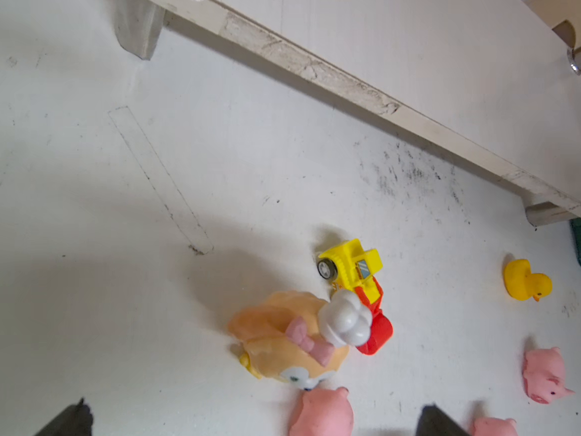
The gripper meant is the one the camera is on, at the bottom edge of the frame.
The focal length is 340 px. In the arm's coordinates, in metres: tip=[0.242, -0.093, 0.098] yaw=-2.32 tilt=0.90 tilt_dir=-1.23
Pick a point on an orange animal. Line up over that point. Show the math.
Orange animal: at (287, 345)
Spot straight below the gripper: (165, 389)
Gap right in the picture ≈ 0.037 m
Gap up in the picture ≈ 0.019 m
Picture right, in the arm's axes = (cos(yaw), sin(yaw)) = (cos(-2.32), sin(-2.32)) = (-0.681, -0.732)
Picture up, in the arm's axes = (-sin(yaw), cos(yaw)) = (0.732, -0.681)
Move = gap right * picture right + gap up * picture up = 0.037 * (-0.681, -0.732) + 0.019 * (0.732, -0.681) = (-0.011, -0.040) m
Goal = tip + move = (0.242, -0.093) + (-0.011, -0.040) = (0.231, -0.133) m
Length of the move = sqrt((-0.011)^2 + (-0.040)^2) = 0.041 m
Lined up before the move (within 0.02 m)? 0.041 >= 0.02, so no
